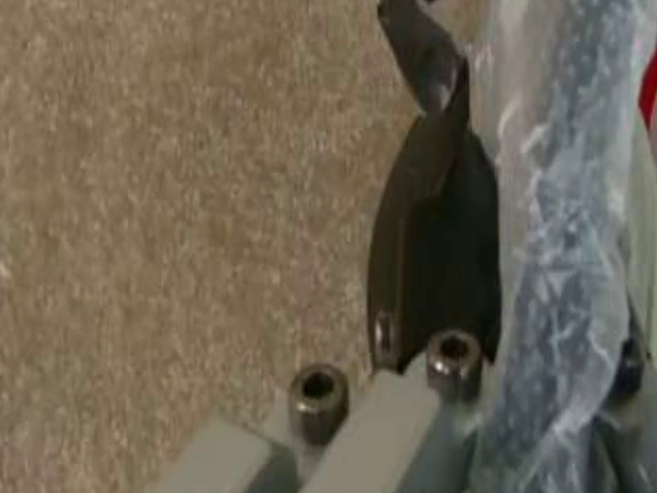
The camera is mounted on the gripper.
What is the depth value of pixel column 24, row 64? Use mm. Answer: About 371 mm.
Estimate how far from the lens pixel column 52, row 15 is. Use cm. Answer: About 37.5 cm.
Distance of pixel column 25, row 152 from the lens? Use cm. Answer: About 36.2 cm.
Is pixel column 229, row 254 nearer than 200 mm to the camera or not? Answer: No.
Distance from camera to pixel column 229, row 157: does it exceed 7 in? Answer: Yes.
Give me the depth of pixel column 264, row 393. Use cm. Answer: About 34.5 cm.
